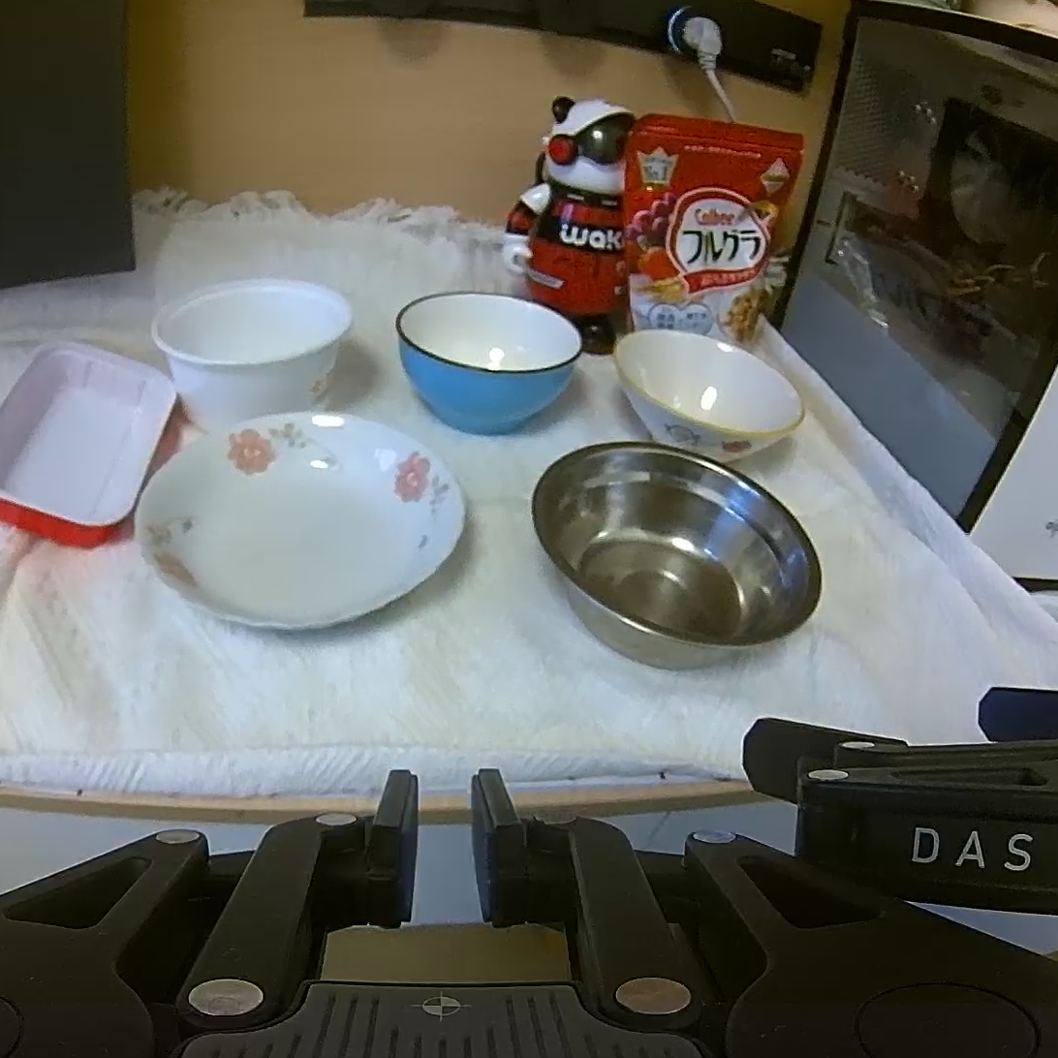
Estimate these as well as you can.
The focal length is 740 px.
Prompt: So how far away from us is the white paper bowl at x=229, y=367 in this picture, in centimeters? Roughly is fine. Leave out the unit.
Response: 44

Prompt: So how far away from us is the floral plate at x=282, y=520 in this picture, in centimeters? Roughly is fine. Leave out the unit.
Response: 44

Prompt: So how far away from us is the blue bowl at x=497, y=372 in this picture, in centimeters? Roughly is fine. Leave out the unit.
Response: 47

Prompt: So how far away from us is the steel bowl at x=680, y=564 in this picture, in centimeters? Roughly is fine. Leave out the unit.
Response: 45

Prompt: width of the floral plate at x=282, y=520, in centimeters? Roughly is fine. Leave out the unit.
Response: 19

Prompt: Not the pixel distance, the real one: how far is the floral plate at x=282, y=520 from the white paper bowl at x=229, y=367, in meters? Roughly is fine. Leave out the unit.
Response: 0.11

